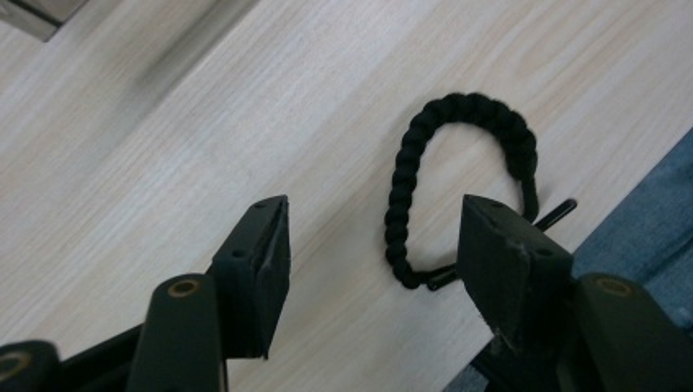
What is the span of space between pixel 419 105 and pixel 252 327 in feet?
0.348

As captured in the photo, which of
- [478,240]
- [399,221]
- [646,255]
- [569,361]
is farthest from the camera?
[646,255]

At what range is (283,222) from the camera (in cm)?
9.2

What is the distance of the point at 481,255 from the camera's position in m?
0.086

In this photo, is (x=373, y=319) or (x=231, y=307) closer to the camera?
(x=231, y=307)

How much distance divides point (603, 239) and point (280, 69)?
18.0cm

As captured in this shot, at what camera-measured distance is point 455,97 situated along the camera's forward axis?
0.136 meters

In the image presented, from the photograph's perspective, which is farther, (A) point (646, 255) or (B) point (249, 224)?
(A) point (646, 255)

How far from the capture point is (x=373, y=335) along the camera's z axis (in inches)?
5.48

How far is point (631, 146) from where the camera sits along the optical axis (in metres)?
0.142

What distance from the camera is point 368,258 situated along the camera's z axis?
14.0 cm

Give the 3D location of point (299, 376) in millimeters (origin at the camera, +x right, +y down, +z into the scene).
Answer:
(-18, 71, 139)

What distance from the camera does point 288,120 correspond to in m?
0.140

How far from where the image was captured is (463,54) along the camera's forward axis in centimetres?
14.2

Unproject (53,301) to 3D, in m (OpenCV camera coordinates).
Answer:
(-0.115, 0.041, 0.138)

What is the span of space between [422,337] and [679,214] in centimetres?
14.8

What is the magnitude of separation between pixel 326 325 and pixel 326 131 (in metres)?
0.077

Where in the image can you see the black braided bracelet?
[458, 173]
